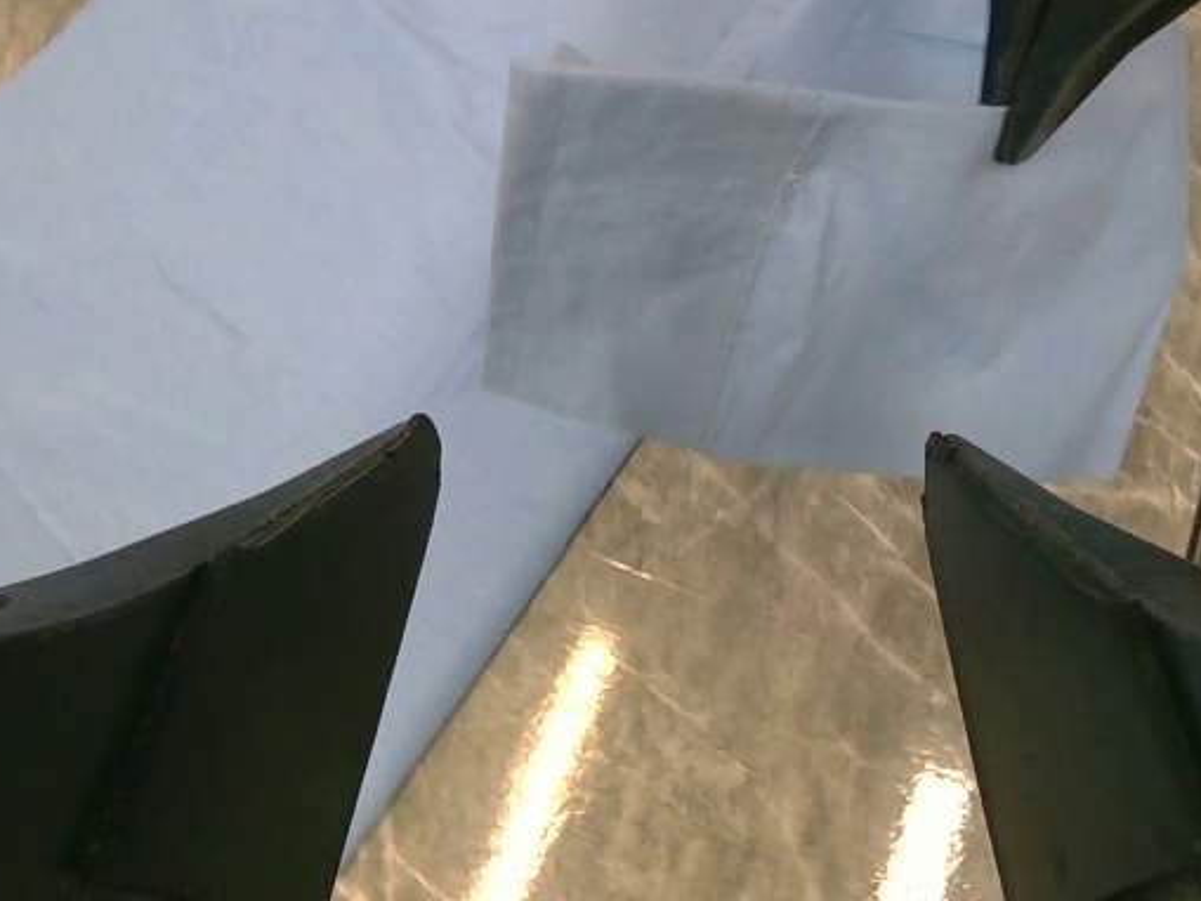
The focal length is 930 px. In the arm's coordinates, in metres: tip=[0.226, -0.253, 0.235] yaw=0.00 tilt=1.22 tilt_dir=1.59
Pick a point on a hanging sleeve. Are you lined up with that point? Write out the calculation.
Hanging sleeve: at (763, 314)
Going straight down, the gripper lands at: (734, 574)
Error right in the picture ≈ 0.013 m
Error up in the picture ≈ 0.044 m
Picture right, in the arm's axes = (cos(yaw), sin(yaw)) = (cos(0.00), sin(0.00)) = (1.000, 0.000)
Picture up, in the arm's axes = (-sin(yaw), cos(yaw)) = (0.000, 1.000)
Move = error right × picture right + error up × picture up = 0.013 × (1.000, 0.000) + 0.044 × (0.000, 1.000) = (0.013, 0.044) m
Target = tip + move = (0.226, -0.253) + (0.013, 0.044) = (0.239, -0.209) m
Length of the move = √(0.013² + 0.044²) = 0.046 m
Lined up (within 0.02 m)? 0.046 ≥ 0.02, so no
